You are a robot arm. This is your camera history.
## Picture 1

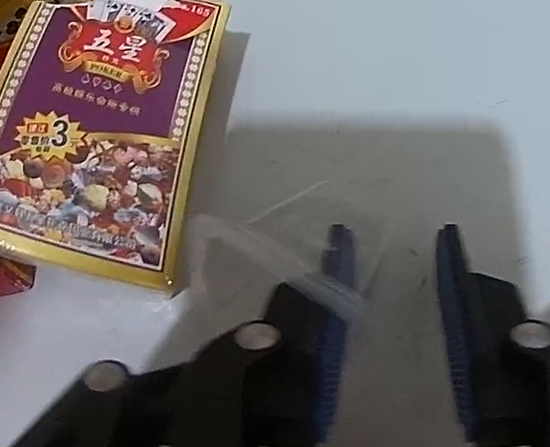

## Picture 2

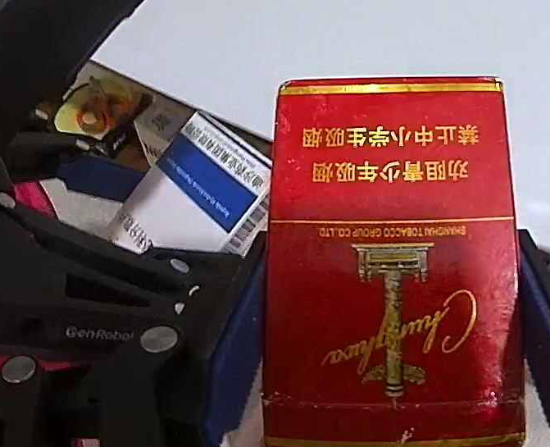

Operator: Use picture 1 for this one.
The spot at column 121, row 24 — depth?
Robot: 13.2cm or so.
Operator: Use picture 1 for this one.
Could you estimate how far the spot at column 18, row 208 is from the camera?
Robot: Looks like 11.3cm.
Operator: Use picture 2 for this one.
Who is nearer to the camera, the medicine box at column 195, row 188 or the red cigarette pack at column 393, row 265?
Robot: It's the red cigarette pack.
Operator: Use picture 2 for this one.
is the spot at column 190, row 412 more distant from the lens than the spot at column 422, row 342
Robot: no
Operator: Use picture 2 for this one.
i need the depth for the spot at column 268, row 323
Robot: Estimated at 10.3cm.
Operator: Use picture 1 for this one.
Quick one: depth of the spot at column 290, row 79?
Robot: Close to 16.7cm.
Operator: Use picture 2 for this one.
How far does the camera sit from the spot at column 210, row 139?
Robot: Roughly 22.7cm from the viewpoint.
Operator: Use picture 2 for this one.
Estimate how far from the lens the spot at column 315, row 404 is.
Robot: 9.8cm or so.
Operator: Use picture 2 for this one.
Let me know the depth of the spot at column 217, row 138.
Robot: I'd estimate 22.5cm.
